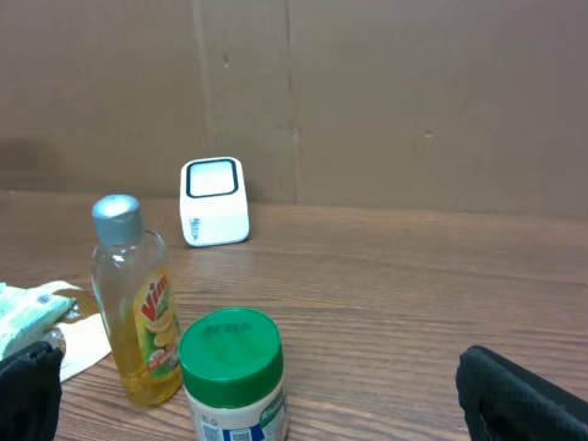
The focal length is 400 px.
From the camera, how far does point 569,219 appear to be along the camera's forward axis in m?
0.559

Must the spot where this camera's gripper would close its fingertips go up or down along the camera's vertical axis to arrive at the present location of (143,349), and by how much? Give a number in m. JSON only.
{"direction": "down", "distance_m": 0.061}

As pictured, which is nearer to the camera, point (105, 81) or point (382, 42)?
point (382, 42)

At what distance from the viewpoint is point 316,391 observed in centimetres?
31.5

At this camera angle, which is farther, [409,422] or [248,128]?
[248,128]

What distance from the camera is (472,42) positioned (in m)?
0.502

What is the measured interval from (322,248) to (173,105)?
1.147 ft

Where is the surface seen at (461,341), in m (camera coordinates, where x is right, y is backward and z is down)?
(0.147, -0.361, 0.107)

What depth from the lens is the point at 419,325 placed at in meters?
0.381

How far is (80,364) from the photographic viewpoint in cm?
33.9

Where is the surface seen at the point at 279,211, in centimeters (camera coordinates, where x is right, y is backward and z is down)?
(-2.4, -63.7, -1.5)

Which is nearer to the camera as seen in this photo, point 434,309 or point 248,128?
point 434,309

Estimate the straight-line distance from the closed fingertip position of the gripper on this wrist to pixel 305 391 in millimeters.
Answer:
243

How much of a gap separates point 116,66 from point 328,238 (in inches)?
17.85

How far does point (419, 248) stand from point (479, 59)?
248 mm

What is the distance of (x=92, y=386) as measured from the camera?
324 mm

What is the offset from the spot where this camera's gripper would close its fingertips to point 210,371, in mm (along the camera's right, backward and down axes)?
(-43, -133, 54)

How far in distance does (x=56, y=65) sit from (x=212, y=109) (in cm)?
30.8

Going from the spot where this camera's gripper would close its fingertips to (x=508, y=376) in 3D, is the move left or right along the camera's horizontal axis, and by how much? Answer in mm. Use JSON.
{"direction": "right", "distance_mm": 48}

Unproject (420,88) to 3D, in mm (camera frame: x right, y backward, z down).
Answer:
(168, -540, -176)

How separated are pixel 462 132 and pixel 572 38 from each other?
0.152 metres

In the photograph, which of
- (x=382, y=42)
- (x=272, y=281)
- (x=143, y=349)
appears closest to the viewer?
(x=143, y=349)

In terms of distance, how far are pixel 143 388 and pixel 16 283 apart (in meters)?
0.294

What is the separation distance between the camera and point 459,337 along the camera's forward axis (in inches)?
14.34

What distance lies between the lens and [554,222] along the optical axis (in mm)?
557

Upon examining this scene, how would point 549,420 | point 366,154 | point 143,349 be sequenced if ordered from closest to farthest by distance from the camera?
point 549,420 → point 143,349 → point 366,154

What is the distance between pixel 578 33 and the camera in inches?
18.65
